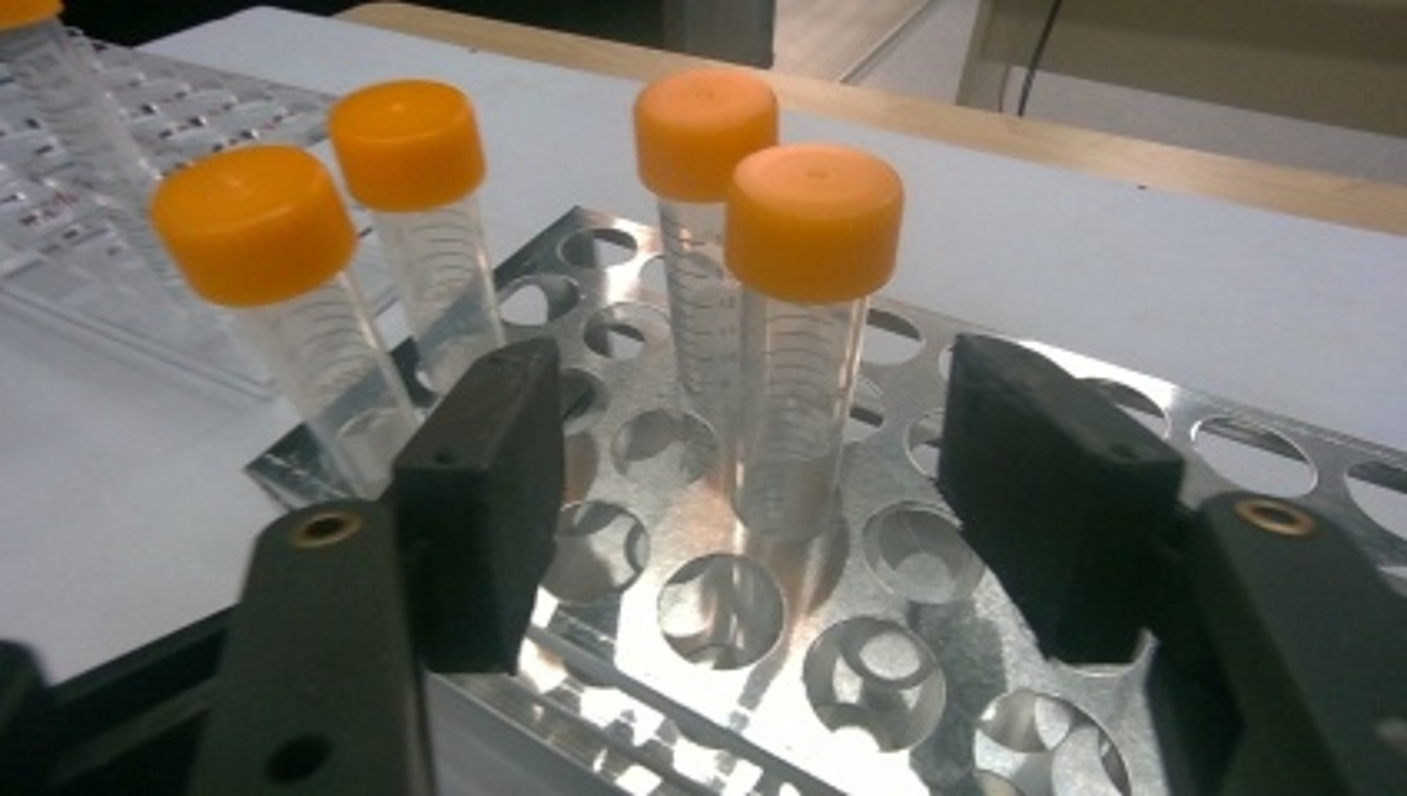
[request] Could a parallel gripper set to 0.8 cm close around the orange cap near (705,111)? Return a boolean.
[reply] false
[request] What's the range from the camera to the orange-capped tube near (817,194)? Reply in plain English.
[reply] The orange-capped tube near (817,194) lies at roughly 8.2 cm from the camera.
